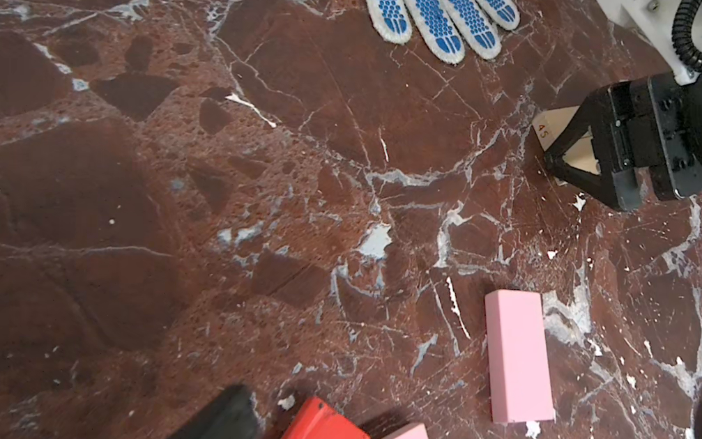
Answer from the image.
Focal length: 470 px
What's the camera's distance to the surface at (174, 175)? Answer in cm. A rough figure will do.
The surface at (174, 175) sits about 24 centimetres away.
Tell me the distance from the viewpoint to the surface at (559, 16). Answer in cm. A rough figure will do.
Estimated at 37 centimetres.
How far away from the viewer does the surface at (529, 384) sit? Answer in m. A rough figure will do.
Looks like 0.24 metres.
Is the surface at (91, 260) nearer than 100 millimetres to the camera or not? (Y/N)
N
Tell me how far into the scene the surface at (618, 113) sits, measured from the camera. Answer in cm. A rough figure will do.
The depth is 23 centimetres.
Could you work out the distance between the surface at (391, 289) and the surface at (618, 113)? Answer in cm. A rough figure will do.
That's roughly 15 centimetres.
